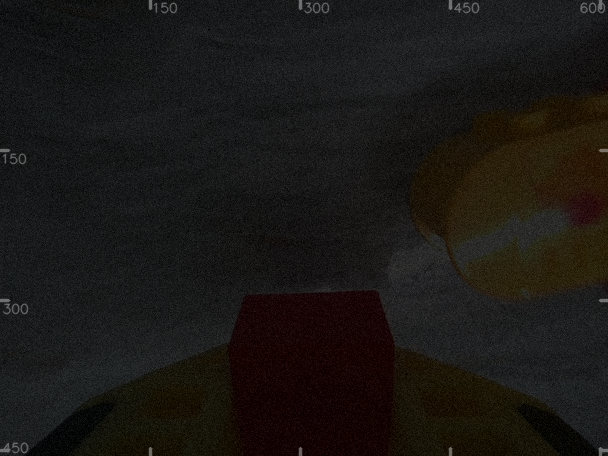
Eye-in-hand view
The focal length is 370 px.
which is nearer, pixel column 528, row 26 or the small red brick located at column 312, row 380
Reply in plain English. Out of pixel column 528, row 26 and the small red brick located at column 312, row 380, closest to the camera is the small red brick located at column 312, row 380.
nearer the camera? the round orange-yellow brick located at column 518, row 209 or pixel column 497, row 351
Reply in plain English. Of the round orange-yellow brick located at column 518, row 209 and pixel column 497, row 351, the shallower in depth is the round orange-yellow brick located at column 518, row 209.
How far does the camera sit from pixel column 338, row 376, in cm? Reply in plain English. Along the camera's viewing axis, pixel column 338, row 376 is 7.0 cm out.
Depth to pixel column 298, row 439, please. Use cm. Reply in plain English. From the viewpoint of this photo, pixel column 298, row 439 is 7.3 cm away.
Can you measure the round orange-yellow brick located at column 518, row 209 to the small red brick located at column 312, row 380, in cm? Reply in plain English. A string stretched from the round orange-yellow brick located at column 518, row 209 to the small red brick located at column 312, row 380 would measure 5.8 cm.
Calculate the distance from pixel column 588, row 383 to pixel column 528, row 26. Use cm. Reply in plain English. Pixel column 528, row 26 lies at a distance from pixel column 588, row 383 of about 12.4 cm.
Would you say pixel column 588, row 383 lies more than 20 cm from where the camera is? nope
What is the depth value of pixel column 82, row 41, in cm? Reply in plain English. Pixel column 82, row 41 has a depth from the camera of 10.0 cm.
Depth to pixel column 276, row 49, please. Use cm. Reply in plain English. The depth of pixel column 276, row 49 is 10.1 cm.
